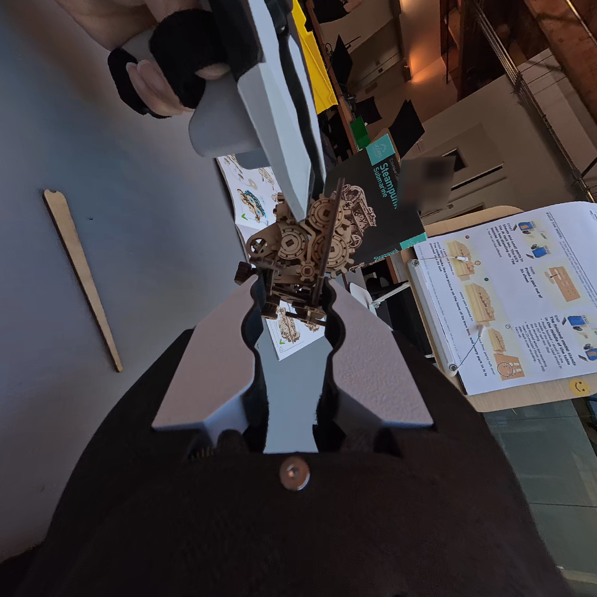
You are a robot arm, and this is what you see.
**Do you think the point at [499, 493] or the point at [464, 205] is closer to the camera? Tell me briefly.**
Looks like the point at [499, 493].

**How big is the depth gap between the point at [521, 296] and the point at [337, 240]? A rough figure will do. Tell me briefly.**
by 0.29 m

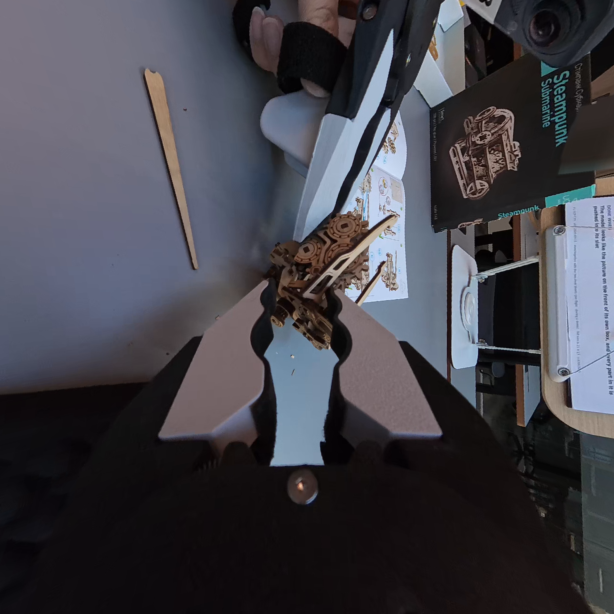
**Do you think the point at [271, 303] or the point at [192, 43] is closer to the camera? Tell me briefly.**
Looks like the point at [271, 303].

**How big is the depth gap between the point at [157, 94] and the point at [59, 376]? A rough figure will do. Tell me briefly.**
by 0.03 m

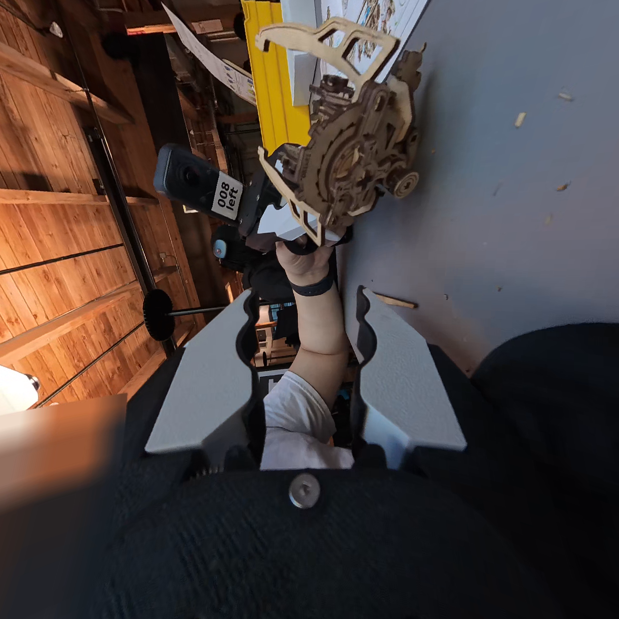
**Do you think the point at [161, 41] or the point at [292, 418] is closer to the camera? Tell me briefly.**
Looks like the point at [292, 418].

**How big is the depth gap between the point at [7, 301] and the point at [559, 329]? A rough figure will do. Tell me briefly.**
by 2.29 m

